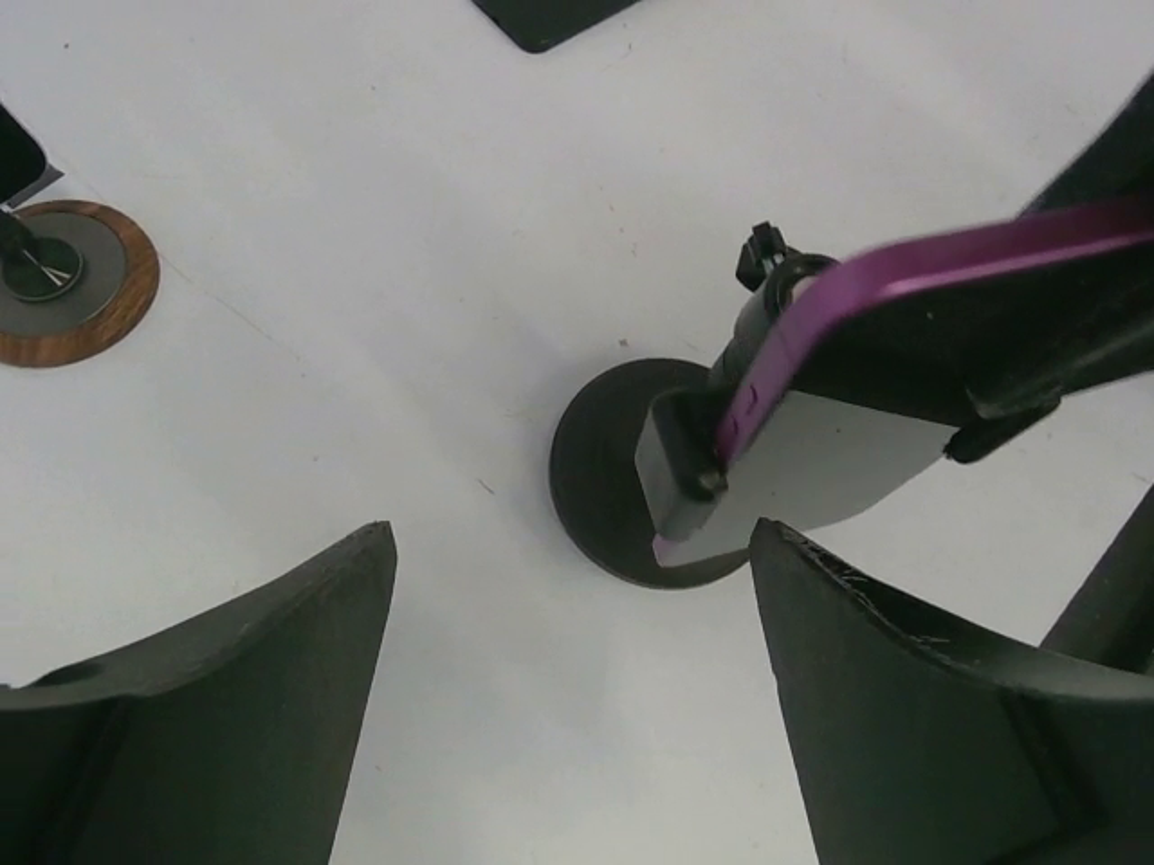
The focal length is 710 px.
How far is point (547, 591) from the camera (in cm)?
31.9
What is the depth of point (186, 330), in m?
0.343
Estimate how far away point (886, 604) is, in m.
0.094
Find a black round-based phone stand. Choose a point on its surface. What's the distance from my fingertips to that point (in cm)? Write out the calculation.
Where the fingertips would meet: pixel (574, 522), depth ~ 14.9 cm
Black round-based phone stand: pixel (599, 500), depth ~ 32.8 cm
Forward = object depth - fingertip depth = 32.8 - 14.9 = 17.9 cm
Right of the fingertips ~ 1.0 cm
Down from the fingertips ~ 1.1 cm
Distance = sqrt(forward**2 + right**2 + down**2) = sqrt(17.9**2 + 1.0**2 + 1.1**2) = 18.0 cm
